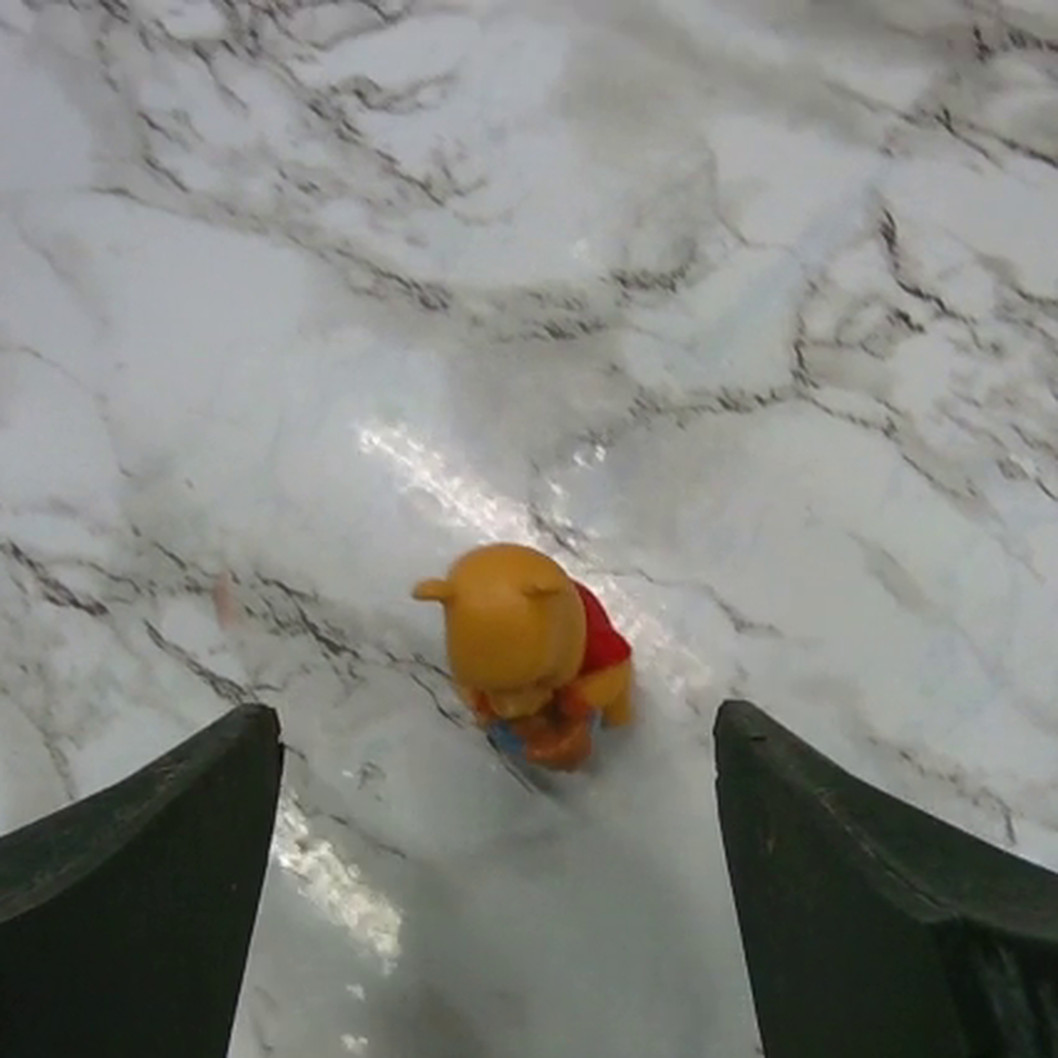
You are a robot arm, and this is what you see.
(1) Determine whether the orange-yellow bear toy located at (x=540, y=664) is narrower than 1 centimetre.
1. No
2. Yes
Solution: 1
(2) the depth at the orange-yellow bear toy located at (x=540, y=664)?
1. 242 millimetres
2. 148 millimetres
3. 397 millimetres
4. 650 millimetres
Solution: 2
